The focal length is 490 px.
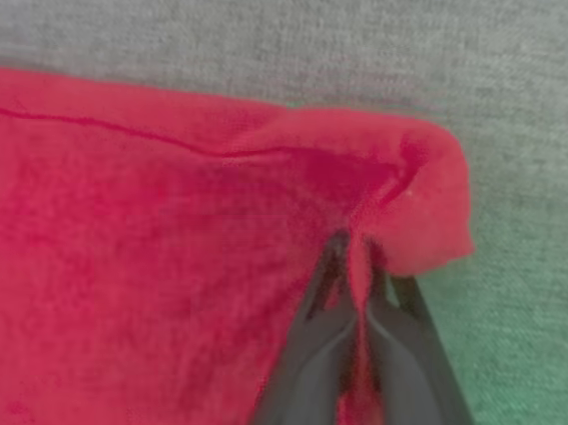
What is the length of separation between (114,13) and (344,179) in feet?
0.207

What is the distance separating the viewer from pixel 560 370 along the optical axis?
0.321 ft

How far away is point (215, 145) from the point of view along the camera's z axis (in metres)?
0.100

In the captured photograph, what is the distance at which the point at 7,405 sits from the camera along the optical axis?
0.112 meters

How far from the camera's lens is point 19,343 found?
0.111 meters

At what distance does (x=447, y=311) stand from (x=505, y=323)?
0.039 ft

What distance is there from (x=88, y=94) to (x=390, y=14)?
0.210 feet

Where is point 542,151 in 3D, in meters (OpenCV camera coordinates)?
(0.053, -0.012, 0.095)

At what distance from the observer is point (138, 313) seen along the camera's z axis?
0.347 ft

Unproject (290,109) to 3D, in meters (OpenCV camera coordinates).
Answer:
(0.001, -0.021, 0.098)

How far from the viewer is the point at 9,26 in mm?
114

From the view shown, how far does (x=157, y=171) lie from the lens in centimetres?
10.2

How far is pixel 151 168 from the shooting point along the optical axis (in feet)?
0.336

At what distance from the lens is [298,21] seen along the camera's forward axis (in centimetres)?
10.2

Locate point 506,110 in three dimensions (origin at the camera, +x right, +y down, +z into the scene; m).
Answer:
(0.046, -0.021, 0.096)

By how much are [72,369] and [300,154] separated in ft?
0.208

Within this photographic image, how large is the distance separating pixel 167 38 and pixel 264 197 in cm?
4.2
